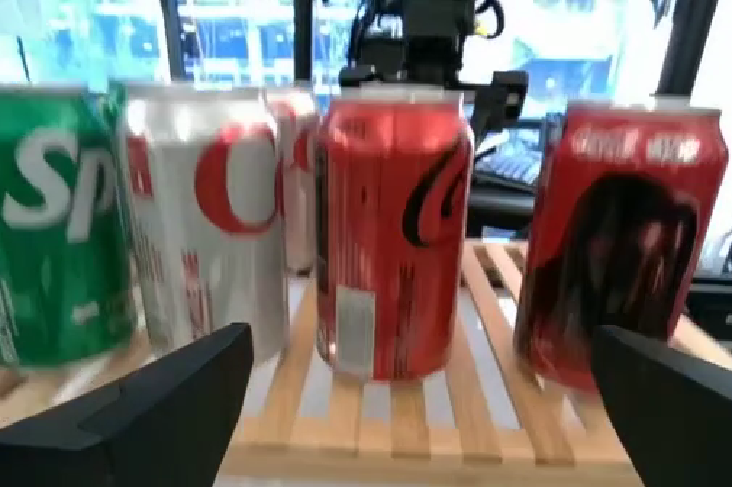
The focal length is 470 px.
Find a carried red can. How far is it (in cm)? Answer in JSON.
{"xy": [635, 165], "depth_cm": 16.4}
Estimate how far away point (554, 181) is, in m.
0.19
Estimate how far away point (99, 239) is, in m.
0.20
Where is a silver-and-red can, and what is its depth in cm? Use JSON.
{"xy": [196, 136], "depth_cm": 16.9}
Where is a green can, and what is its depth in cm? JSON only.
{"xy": [13, 139], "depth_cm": 16.9}
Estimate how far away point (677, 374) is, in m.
0.08
